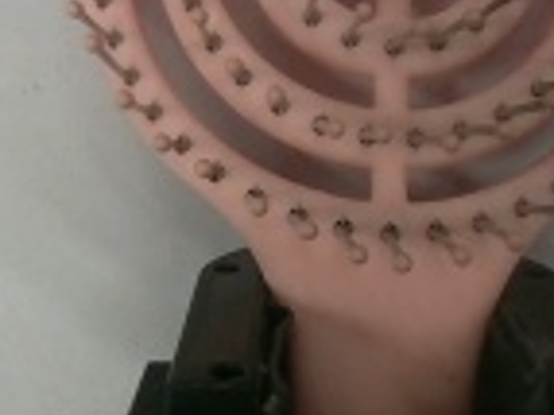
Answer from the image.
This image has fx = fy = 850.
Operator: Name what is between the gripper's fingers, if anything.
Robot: A pink hairbrush.
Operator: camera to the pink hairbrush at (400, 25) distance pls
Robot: ~3.2 inches
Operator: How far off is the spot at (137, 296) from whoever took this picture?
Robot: ~4.3 inches
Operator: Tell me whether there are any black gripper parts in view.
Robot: Yes, there are.
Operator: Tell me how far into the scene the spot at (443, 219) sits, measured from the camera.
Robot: ~3.2 inches
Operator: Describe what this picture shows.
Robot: A pink vented hairbrush with curved rows of ball-tipped bristles is seen up close between two black gripper fingers, against a plain grey-white surface.
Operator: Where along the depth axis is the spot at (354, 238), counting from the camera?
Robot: ~3.2 inches
